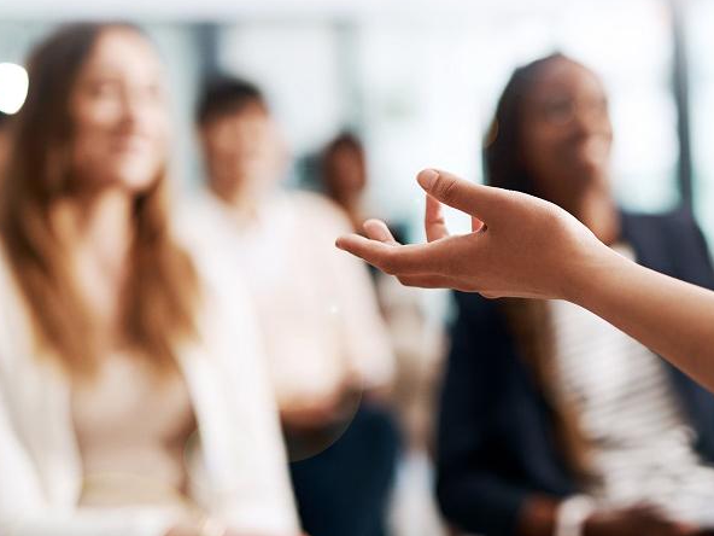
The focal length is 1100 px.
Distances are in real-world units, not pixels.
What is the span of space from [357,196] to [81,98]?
2.80m

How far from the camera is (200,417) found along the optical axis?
61.1 inches

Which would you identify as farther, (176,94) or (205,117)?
(176,94)

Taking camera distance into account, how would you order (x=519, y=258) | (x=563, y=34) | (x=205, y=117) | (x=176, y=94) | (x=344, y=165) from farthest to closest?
1. (x=176, y=94)
2. (x=344, y=165)
3. (x=563, y=34)
4. (x=205, y=117)
5. (x=519, y=258)

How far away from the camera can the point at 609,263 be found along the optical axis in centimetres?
64

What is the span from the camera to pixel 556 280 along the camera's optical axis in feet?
2.15

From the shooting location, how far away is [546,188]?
1.41 meters

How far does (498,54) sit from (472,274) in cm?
535

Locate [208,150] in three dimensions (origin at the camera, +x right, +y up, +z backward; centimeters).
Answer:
(-39, 31, -288)

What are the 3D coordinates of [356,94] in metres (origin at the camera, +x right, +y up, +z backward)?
(0.00, 1.11, -7.00)

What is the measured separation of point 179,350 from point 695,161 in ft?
15.2

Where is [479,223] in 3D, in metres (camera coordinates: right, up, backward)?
(0.08, 0.03, -0.70)

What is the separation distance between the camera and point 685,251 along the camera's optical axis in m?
1.71

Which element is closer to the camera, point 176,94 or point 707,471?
point 707,471

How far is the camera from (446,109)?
18.2 ft

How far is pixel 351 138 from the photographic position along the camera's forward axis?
455cm

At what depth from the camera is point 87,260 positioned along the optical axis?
1.59 m

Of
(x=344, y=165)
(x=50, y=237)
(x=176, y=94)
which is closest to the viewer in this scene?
(x=50, y=237)

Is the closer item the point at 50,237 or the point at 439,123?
the point at 50,237

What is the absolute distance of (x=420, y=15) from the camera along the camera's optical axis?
6.82 meters

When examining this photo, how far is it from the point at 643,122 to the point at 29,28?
3302 millimetres

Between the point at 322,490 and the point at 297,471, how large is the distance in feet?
0.25

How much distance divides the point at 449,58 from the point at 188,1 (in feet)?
5.27
